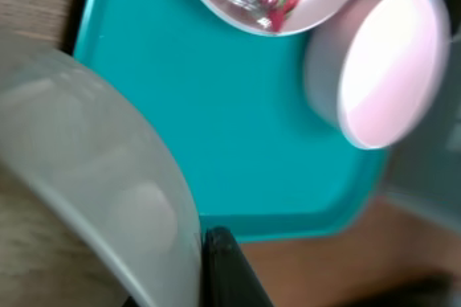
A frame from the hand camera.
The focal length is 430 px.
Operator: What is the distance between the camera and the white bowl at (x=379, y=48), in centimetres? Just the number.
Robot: 34.6
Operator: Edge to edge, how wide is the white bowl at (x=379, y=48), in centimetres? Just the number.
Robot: 12.1
